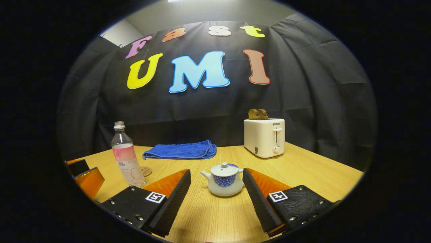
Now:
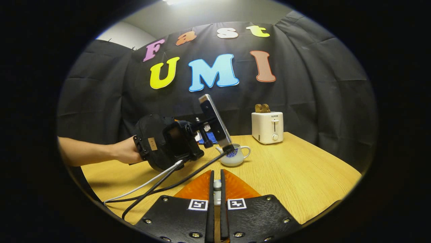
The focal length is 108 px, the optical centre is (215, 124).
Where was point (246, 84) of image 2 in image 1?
[238, 86]
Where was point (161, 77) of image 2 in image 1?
[139, 76]
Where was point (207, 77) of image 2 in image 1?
[191, 76]
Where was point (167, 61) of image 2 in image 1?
[149, 58]
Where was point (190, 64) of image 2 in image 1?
[173, 61]
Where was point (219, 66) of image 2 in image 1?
[207, 64]
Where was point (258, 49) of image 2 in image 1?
[251, 48]
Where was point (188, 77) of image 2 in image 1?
[169, 76]
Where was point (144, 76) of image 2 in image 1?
[123, 74]
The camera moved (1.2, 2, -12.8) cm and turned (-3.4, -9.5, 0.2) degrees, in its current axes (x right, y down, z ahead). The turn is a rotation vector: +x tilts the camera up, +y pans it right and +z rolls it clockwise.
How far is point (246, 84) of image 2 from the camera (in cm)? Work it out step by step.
In image 1: (238, 86)
Lens distortion: too large to triangulate
Estimated depth ≈ 65.9 cm
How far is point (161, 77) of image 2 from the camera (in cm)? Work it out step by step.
In image 1: (139, 76)
Lens distortion: too large to triangulate
Estimated depth ≈ 72.2 cm
